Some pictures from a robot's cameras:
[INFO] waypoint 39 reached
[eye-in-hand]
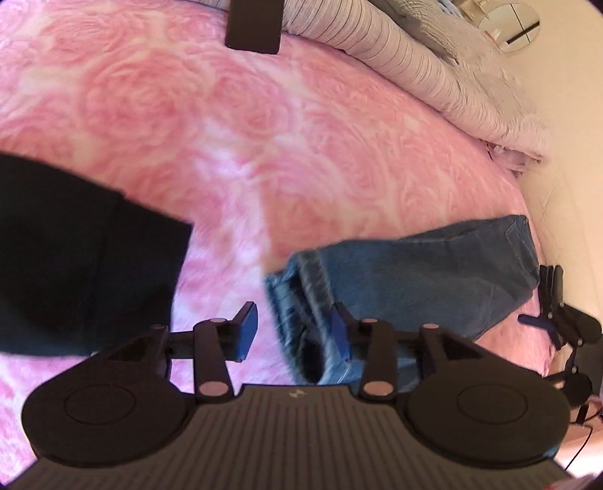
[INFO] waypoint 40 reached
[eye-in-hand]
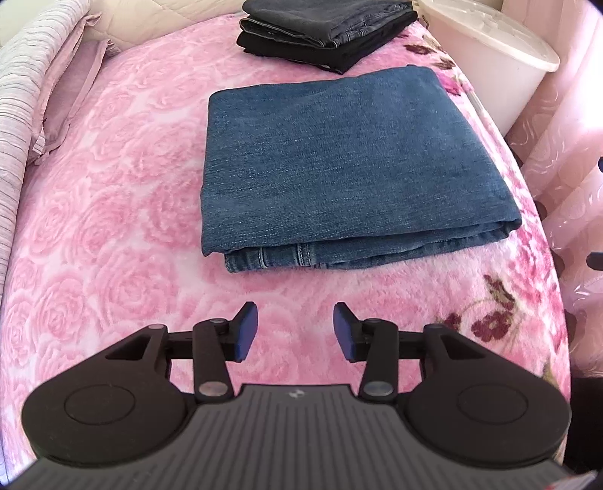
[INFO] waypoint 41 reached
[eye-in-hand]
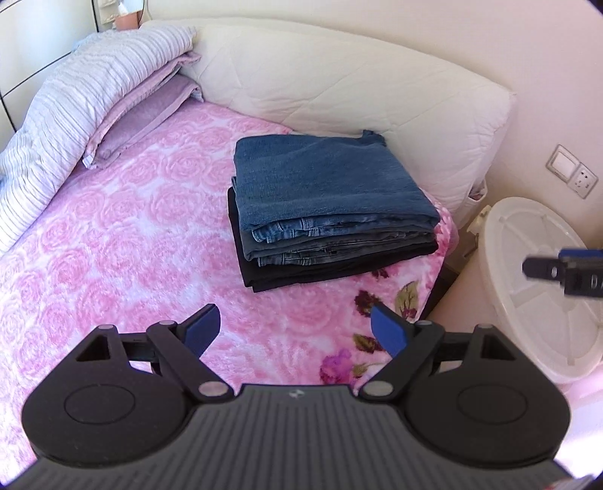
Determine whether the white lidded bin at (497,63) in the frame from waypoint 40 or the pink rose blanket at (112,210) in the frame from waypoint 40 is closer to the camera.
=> The pink rose blanket
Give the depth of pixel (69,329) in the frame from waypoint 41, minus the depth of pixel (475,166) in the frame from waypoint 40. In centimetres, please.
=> 13.0cm
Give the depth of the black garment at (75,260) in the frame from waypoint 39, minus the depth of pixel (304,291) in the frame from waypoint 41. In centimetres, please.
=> -32.1cm
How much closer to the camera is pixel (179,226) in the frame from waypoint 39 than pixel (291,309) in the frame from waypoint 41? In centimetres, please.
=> 25.5cm
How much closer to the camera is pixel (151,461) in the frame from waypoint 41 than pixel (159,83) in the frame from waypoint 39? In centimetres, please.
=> 16.7cm
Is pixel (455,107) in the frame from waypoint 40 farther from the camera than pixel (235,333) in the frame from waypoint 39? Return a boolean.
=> True
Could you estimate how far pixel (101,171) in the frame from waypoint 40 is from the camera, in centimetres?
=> Around 35.3cm
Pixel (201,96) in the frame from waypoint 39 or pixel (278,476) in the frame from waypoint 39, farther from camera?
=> Pixel (201,96) in the frame from waypoint 39
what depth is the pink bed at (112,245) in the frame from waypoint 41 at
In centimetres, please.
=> Around 48.6cm
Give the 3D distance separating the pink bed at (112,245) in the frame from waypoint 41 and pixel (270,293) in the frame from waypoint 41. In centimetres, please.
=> Around 34.9cm
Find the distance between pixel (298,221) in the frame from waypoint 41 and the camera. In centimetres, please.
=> Around 38.4cm
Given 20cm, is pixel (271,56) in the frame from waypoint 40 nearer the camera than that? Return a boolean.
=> False
